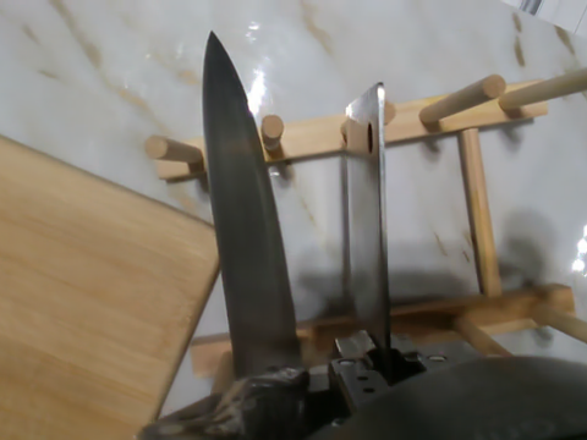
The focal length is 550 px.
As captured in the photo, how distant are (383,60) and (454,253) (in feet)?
0.385

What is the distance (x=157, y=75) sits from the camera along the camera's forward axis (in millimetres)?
309

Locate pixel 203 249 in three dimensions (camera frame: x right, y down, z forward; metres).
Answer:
(-0.048, 0.016, 0.297)

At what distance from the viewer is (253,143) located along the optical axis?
11.29 inches

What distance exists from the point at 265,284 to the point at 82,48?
0.166 metres

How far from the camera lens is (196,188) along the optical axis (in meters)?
0.314

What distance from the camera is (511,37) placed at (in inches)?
12.47

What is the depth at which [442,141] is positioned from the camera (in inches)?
12.54

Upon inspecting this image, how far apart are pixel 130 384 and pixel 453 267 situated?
0.633 ft

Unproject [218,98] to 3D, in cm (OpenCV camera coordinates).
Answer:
(-3.8, -6.2, 28.0)

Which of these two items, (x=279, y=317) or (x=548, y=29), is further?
(x=548, y=29)

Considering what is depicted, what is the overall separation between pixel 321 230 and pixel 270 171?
4.4cm

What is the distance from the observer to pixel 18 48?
0.304 metres

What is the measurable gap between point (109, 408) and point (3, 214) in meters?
0.119

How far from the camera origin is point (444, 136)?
1.044 ft

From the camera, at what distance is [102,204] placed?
29.3 cm

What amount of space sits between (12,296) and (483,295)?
0.260 metres

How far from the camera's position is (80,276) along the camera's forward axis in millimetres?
295

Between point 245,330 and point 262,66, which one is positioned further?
point 262,66

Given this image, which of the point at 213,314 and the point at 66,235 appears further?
the point at 213,314

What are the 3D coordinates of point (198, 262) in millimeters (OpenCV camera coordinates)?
(-51, 23, 297)
